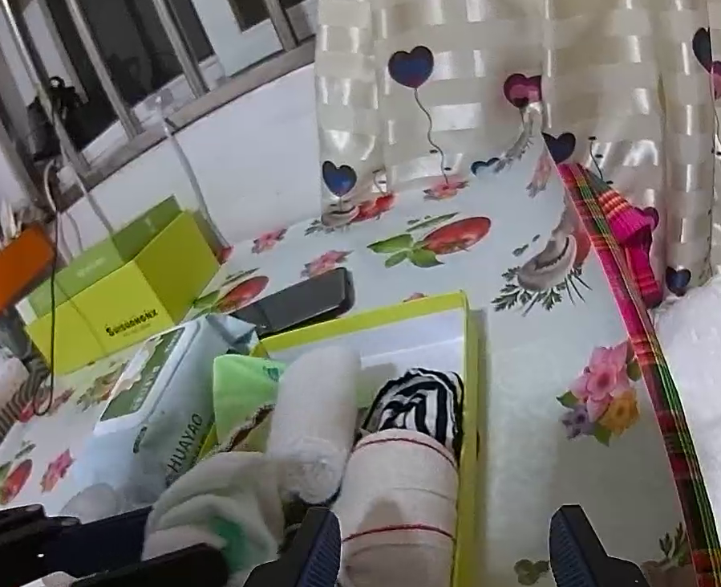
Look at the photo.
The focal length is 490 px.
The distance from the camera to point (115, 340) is 582 mm.
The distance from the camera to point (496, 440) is 230 mm.
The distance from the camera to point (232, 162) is 636 mm.
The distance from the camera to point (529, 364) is 262 mm.
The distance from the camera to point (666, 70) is 382 mm.
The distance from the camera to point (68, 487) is 372 mm.
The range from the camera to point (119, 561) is 149 mm.
